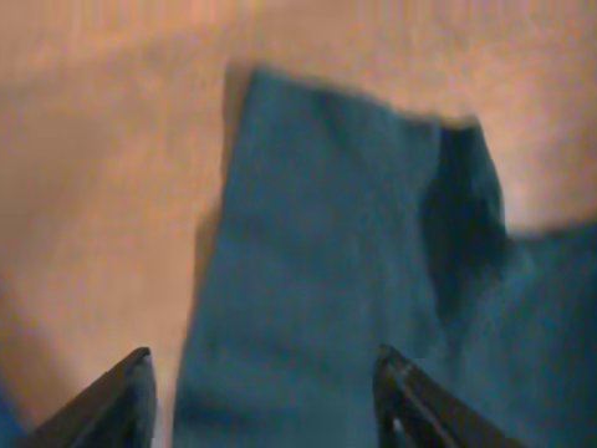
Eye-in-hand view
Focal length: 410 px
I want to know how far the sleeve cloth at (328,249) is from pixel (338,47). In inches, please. The distance is about 3.9 inches.
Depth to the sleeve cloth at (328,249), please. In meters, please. That's 0.195 meters.
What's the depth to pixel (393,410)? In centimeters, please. The camera is 8.3 centimeters from pixel (393,410).
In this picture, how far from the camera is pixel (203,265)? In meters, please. The depth is 0.182 meters.
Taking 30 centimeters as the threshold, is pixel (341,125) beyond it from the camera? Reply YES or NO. NO
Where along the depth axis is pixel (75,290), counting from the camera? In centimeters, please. Pixel (75,290) sits about 16.9 centimeters away.
